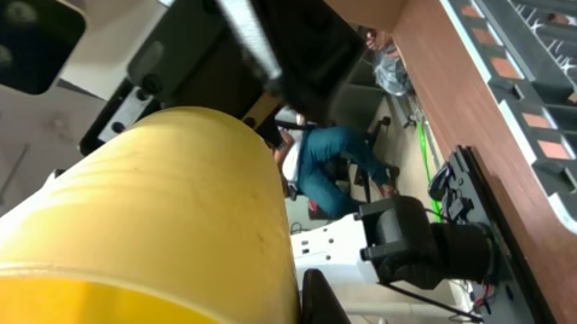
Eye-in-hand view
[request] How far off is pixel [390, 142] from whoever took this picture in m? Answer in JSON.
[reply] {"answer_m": 2.868}
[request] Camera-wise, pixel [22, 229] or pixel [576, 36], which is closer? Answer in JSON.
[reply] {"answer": "pixel [22, 229]"}
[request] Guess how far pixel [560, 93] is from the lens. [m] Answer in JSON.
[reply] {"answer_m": 0.348}
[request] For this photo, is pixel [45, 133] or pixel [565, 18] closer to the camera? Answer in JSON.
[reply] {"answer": "pixel [565, 18]"}
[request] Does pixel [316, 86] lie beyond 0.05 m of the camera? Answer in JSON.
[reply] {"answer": true}
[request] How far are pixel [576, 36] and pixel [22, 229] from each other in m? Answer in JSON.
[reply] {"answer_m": 0.390}
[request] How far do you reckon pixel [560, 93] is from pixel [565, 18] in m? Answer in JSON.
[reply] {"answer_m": 0.078}
